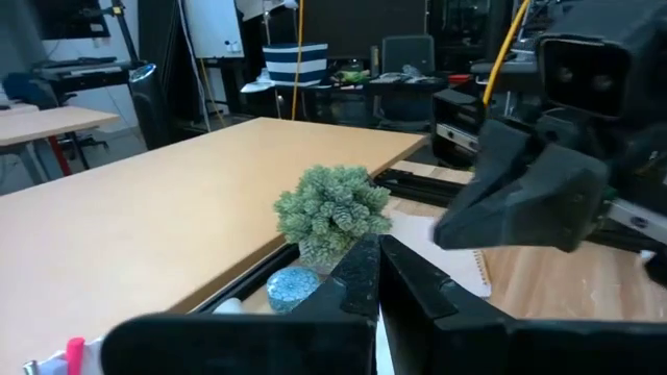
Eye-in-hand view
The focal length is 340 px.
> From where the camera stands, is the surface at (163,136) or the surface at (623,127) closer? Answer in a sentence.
Between the surface at (163,136) and the surface at (623,127), the lens is nearest to the surface at (623,127).
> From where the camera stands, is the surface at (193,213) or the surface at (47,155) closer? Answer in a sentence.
Between the surface at (193,213) and the surface at (47,155), the lens is nearest to the surface at (193,213).
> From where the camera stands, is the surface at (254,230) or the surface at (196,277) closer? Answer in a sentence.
Between the surface at (254,230) and the surface at (196,277), the lens is nearest to the surface at (196,277).
